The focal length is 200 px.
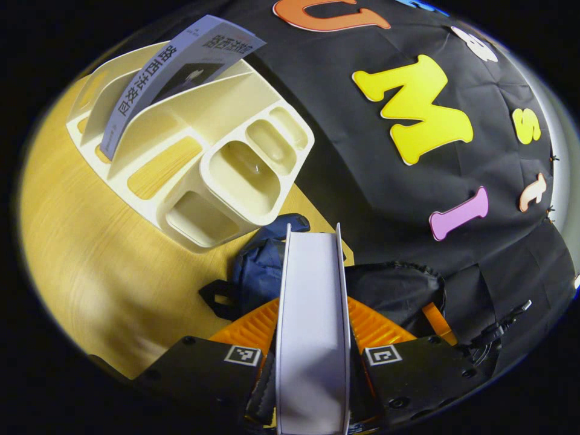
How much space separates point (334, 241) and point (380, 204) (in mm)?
504

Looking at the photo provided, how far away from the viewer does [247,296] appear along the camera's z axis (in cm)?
25.0

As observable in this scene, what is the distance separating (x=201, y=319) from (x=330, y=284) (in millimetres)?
203

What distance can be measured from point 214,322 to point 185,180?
21.0 centimetres

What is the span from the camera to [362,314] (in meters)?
0.10

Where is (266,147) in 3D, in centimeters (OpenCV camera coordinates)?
(-3.6, -11.5, 26.1)

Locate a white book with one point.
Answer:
(312, 326)

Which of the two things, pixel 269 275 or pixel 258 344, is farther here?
pixel 269 275

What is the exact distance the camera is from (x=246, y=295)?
0.25 meters

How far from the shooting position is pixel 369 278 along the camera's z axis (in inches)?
11.48

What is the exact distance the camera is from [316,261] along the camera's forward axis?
0.416 feet

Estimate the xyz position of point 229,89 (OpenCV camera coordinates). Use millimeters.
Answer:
(-114, -245, 245)

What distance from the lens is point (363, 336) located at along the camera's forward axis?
0.252 feet

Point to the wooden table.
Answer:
[81, 260]

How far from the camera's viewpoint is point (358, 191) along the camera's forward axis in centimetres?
55.5

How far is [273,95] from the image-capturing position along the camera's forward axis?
251 mm

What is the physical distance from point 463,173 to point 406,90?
353mm

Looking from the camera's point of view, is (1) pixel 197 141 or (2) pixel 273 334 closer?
(2) pixel 273 334

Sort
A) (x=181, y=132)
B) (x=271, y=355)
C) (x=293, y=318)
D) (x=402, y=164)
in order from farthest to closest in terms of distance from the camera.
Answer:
1. (x=402, y=164)
2. (x=181, y=132)
3. (x=293, y=318)
4. (x=271, y=355)

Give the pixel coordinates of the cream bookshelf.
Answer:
(196, 157)
